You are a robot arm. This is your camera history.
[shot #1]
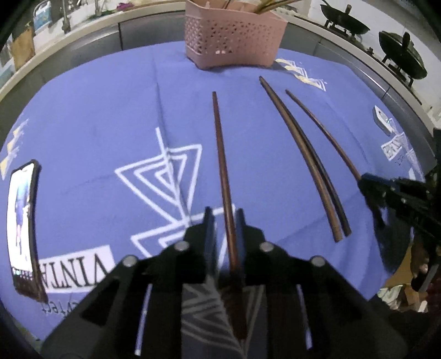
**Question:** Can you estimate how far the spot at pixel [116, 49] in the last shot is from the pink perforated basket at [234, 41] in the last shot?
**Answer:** about 0.600 m

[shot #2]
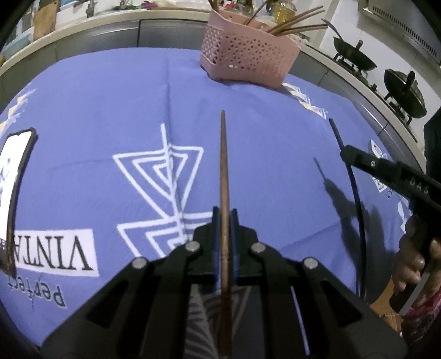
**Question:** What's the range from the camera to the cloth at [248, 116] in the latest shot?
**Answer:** about 0.210 m

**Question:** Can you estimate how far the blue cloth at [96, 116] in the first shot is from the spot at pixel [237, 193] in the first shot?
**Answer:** about 0.193 m

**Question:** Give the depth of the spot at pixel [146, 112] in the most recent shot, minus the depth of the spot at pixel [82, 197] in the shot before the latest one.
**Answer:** 0.050 m

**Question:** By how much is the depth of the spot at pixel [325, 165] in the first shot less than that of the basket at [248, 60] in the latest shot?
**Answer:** 0.062 m

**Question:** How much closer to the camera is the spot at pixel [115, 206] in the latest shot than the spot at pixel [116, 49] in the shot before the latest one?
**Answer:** 0.340 m

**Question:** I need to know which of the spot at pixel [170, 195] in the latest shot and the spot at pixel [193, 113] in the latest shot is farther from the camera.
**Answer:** the spot at pixel [193, 113] in the latest shot

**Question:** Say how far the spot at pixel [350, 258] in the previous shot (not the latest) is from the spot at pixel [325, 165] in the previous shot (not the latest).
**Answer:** about 0.109 m

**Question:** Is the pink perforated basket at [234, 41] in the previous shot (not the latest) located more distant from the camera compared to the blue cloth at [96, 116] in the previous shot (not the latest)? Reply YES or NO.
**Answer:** YES

